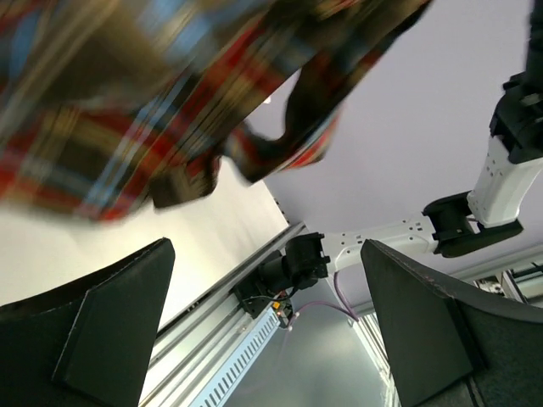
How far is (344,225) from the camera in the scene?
2.979ft

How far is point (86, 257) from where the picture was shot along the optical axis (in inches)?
16.00

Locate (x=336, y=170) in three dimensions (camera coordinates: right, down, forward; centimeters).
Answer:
(16.8, -9.5, 87.8)

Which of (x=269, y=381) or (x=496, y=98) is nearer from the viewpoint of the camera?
(x=269, y=381)

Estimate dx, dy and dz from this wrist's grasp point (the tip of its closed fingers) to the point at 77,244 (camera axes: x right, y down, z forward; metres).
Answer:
(-0.239, 0.028, 0.255)

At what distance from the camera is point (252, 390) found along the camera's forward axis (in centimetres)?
52.1

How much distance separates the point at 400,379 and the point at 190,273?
1.506 feet

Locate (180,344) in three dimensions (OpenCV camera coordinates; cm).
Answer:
(-12.8, 19.2, 45.5)

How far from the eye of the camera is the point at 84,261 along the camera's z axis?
401mm

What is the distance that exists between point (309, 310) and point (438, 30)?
2.261 ft

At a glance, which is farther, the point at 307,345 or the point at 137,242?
the point at 307,345

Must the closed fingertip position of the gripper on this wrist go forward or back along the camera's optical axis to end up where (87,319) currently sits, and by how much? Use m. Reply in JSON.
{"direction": "back", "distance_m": 0.068}

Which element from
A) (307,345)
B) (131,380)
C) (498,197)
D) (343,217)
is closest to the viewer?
(131,380)

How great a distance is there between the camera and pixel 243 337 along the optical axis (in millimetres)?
555

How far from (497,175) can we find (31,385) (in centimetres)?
52.3

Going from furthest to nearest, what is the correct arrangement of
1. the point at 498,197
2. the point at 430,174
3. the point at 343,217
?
the point at 343,217
the point at 430,174
the point at 498,197

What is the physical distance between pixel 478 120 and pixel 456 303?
2.614 ft

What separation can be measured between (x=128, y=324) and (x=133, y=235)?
403mm

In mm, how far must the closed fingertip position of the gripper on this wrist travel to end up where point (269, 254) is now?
599

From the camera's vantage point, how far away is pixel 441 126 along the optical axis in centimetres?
75.7

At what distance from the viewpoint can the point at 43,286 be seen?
354 mm

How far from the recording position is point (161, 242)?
14.0 centimetres

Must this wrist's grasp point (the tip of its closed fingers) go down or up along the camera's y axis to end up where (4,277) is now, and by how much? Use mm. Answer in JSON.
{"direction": "down", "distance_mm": 53}

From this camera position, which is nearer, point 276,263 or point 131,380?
point 131,380

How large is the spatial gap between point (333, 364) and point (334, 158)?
500 mm

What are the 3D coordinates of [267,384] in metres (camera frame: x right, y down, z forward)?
(-0.009, 0.299, 0.552)

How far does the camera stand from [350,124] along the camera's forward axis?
834 millimetres
